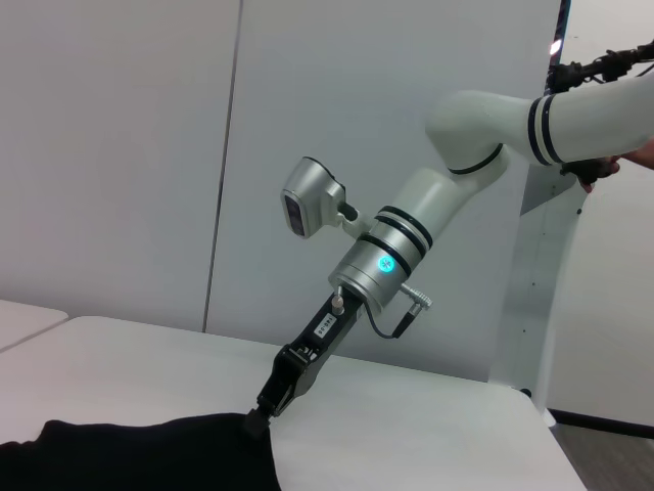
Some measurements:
Tell me the distance between pixel column 627, row 277 and the worktop at column 409, row 431.
A. 1.952 m
B. 5.419 m
C. 3.253 m
D. 1.172 m

A.

Measure pixel column 89, row 475 to the shirt at column 134, row 454, straight line.
A. 0.022 m
B. 0.014 m
C. 0.036 m

C.

Report the depth value at the shirt at column 134, row 454.
A. 0.095 m
B. 0.208 m
C. 0.453 m

C.

